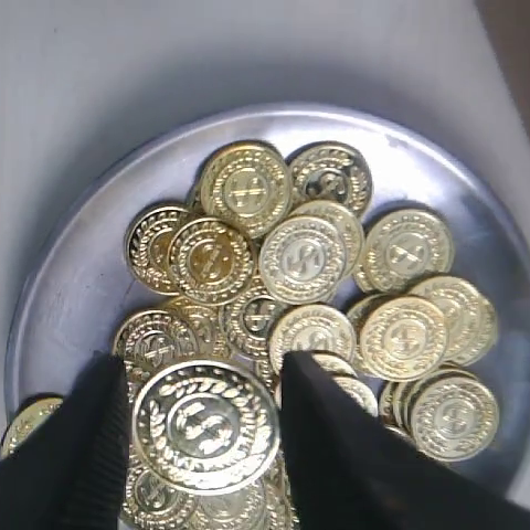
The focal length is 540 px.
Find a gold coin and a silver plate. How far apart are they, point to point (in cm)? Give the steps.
Gold coin: at (245, 181), depth ≈ 19.7 cm
Silver plate: at (81, 292), depth ≈ 20.2 cm
Offset across the image ≈ 7.3 cm
Depth offset = 20.2 − 19.7 = 0.5 cm
Distance = √(offset across the image² + depth offset²) = √(7.3² + 0.5²) = 7.3 cm
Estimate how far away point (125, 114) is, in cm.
19.8
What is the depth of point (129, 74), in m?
0.20
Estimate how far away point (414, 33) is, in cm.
20.1
